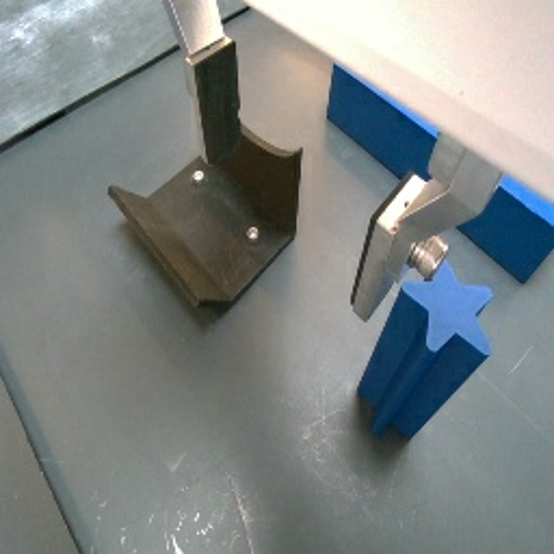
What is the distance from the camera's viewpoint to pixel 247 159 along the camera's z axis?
0.289 m

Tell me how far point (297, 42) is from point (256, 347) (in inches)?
13.29

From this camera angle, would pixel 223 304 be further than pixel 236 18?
No

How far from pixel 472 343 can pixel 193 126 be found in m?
0.317

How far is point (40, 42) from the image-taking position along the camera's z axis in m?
0.361

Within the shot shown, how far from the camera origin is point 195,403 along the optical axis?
237 mm

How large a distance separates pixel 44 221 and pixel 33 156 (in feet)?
0.251

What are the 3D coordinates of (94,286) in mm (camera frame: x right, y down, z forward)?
(-146, 6, 278)

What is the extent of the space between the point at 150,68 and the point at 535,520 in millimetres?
489

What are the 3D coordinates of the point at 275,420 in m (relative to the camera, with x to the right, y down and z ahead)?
(0.004, 0.075, 0.233)

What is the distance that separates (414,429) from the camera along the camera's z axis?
21.6 cm

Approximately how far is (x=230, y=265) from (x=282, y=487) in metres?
0.134

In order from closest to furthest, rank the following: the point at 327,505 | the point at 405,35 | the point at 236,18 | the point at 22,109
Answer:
the point at 405,35 → the point at 327,505 → the point at 22,109 → the point at 236,18

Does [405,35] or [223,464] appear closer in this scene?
[405,35]

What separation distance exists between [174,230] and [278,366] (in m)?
0.129

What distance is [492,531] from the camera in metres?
0.205

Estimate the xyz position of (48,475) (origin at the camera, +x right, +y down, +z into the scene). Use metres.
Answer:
(-0.144, 0.096, 0.216)

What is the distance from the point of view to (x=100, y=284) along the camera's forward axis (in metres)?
0.279

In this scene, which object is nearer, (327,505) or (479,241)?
(327,505)

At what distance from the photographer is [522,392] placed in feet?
0.795

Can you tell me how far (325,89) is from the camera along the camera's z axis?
0.401m

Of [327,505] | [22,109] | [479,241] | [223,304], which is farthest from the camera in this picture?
[22,109]

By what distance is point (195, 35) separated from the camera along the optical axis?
0.127 m
